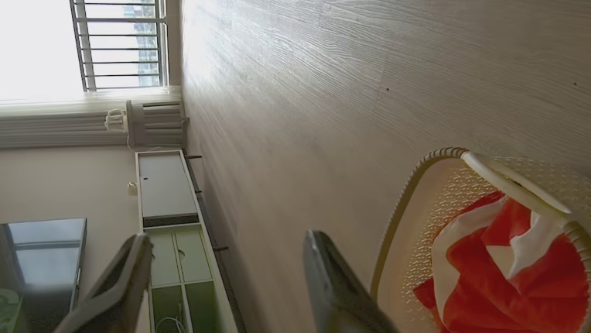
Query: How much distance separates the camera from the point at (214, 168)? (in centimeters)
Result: 242.2 cm
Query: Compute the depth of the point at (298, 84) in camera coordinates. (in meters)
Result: 1.134 m
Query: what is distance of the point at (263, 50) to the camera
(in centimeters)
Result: 138.0 cm
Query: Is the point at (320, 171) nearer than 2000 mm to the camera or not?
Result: yes
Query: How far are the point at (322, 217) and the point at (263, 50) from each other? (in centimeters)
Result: 66.2 cm
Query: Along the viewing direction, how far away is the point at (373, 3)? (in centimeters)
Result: 77.7 cm
